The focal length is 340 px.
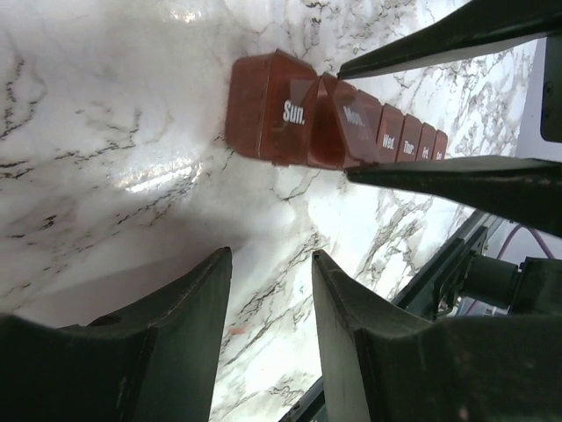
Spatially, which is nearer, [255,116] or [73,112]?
[73,112]

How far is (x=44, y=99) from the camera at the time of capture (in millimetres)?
91

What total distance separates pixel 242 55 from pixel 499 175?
101 mm

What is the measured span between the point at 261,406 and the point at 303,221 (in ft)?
0.37

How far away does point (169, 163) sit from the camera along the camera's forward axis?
0.12m

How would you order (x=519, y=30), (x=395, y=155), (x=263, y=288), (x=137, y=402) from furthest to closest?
1. (x=395, y=155)
2. (x=263, y=288)
3. (x=519, y=30)
4. (x=137, y=402)

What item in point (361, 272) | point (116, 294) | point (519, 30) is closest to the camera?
point (519, 30)

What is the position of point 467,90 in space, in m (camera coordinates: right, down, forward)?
(0.185, -0.124, 0.342)

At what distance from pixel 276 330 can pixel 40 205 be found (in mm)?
136

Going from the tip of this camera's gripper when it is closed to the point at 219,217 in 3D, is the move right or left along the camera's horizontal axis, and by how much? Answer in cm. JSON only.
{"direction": "left", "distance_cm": 2.1}

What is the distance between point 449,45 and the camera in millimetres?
104

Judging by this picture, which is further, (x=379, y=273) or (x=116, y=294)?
(x=379, y=273)

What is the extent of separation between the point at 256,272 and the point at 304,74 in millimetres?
95

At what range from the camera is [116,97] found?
10.5 centimetres

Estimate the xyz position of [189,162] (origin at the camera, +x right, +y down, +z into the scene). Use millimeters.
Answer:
(-35, -20, 129)

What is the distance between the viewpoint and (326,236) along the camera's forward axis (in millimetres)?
211

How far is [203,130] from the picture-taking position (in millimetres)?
130

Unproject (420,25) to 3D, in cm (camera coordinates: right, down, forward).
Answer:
(9.6, -13.2, 23.8)

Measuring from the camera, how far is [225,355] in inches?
6.63

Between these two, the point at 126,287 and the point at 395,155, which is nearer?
the point at 126,287

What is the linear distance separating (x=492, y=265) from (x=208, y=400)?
454 millimetres

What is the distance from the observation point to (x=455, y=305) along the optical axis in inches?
18.84

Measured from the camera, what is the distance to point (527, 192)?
0.316ft

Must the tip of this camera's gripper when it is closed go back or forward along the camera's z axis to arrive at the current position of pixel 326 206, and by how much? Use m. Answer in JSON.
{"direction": "forward", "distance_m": 0.054}

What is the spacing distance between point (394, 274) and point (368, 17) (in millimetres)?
212

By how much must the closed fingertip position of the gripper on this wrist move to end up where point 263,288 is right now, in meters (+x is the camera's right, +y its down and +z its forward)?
(-0.004, 0.019, 0.029)

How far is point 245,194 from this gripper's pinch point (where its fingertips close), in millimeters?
30
